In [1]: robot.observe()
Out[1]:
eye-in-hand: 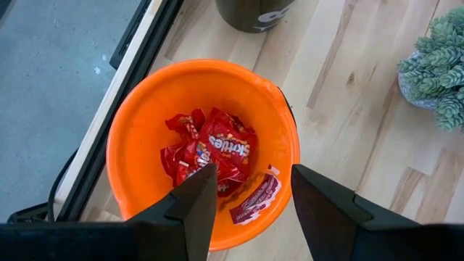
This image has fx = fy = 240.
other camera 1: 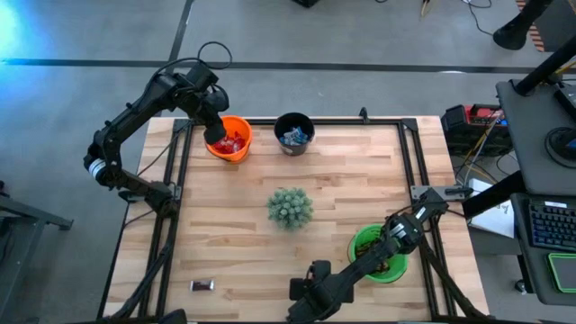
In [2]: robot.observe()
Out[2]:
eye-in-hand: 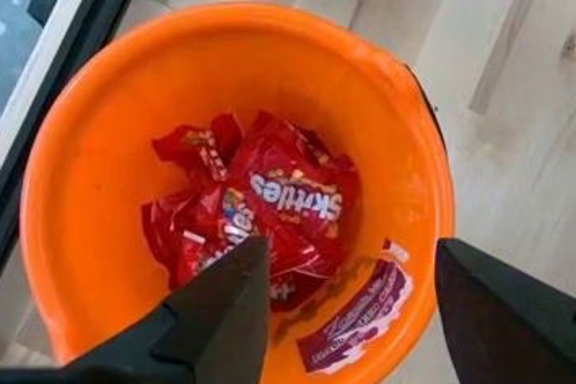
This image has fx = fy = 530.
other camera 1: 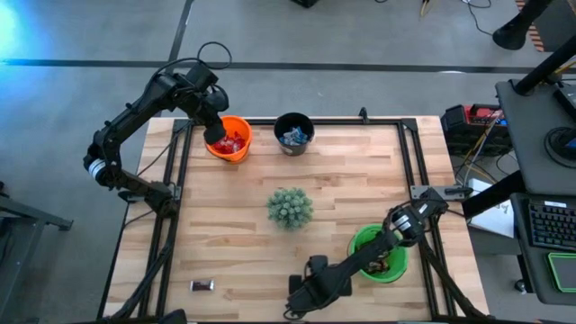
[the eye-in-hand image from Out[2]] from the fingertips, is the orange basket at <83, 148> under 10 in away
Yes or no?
yes
